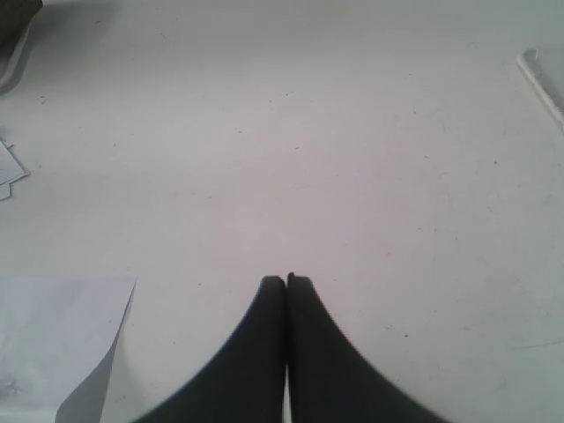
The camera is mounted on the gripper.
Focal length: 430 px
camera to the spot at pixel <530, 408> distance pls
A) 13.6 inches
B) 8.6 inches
B) 8.6 inches
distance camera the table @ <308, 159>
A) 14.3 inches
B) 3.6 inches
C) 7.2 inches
A) 14.3 inches
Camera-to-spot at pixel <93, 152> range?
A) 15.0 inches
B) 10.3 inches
A) 15.0 inches
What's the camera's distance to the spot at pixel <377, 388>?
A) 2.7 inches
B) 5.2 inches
A) 2.7 inches
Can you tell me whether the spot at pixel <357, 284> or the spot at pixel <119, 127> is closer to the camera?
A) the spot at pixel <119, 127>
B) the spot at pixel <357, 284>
B) the spot at pixel <357, 284>
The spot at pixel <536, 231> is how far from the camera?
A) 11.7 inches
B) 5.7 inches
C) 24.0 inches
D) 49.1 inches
A) 11.7 inches
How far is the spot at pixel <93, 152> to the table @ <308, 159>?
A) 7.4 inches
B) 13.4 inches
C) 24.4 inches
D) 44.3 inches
A) 7.4 inches
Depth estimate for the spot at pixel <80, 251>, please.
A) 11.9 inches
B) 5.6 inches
A) 11.9 inches
